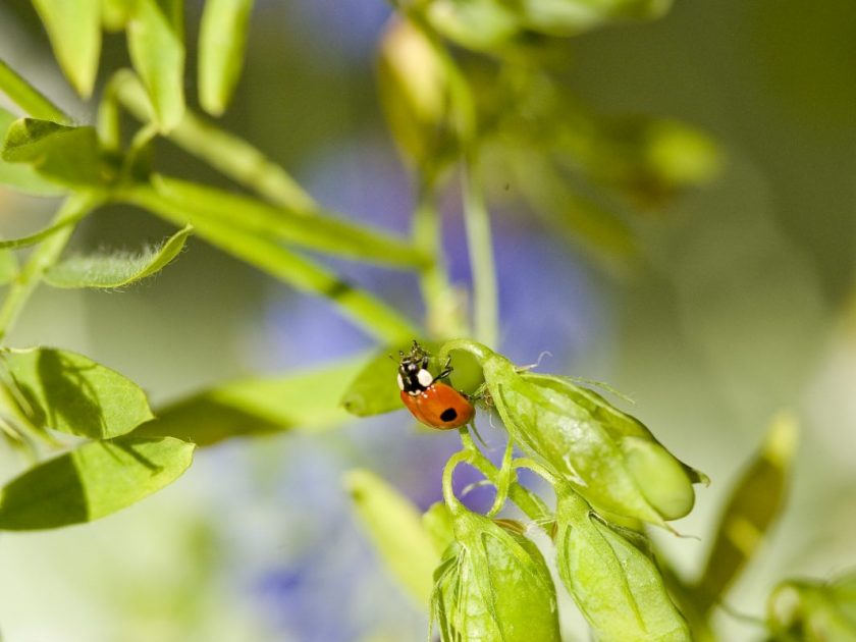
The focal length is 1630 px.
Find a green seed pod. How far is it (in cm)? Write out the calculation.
Pixel: (587, 441)
Endpoints: (450, 345), (689, 511)
Apparent size = √((689 − 450)² + (511 − 345)²) = 291 px
Physical size ≈ 1.4 cm
Depth = focal length × physical size / apparent size = 1630 × 1.4 / 291 = 7.8 cm
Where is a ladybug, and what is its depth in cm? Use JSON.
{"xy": [431, 392], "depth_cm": 8.4}
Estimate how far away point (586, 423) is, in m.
0.08
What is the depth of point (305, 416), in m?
0.10
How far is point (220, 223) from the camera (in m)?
0.10
